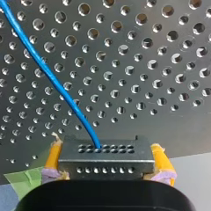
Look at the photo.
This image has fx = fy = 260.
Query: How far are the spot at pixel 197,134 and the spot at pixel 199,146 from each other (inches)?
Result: Somewhere around 0.7 in.
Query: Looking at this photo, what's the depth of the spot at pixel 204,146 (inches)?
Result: That's 11.0 in.
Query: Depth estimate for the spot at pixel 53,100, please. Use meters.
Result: 0.261 m.
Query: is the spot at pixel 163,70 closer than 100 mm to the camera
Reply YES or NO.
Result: NO
